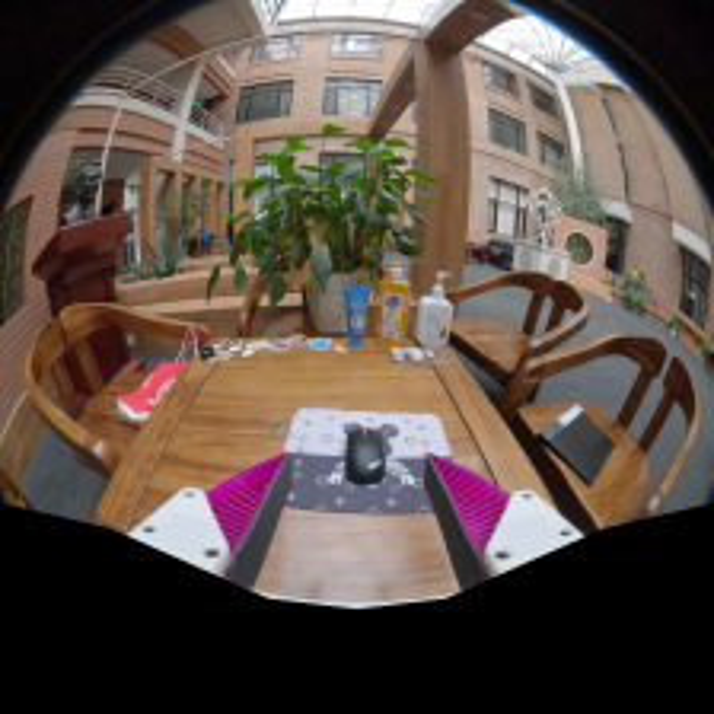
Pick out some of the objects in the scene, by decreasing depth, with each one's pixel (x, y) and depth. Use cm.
- wooden chair: [298, 323]; 136.6 cm
- wooden chair: [498, 349]; 114.2 cm
- white pump bottle: [435, 313]; 69.4 cm
- orange liquid bottle: [393, 307]; 68.1 cm
- blue tube: [355, 294]; 67.6 cm
- red and white bag: [138, 406]; 59.3 cm
- black notebook: [572, 438]; 59.2 cm
- gray mouse pad: [317, 435]; 43.2 cm
- black computer mouse: [364, 463]; 35.0 cm

